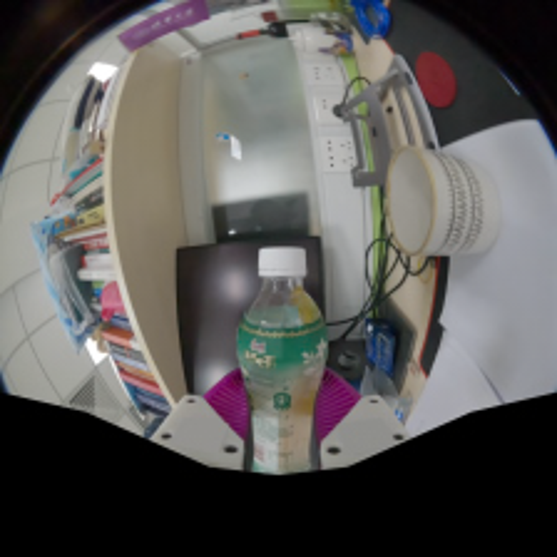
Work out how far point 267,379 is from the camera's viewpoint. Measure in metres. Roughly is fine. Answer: around 0.10 m
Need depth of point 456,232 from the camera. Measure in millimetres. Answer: around 106 mm
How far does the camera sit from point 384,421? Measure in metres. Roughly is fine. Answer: around 0.07 m
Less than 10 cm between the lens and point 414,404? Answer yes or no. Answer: no
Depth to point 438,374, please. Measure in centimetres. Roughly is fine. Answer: around 20 cm
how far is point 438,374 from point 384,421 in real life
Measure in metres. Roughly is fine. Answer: around 0.22 m
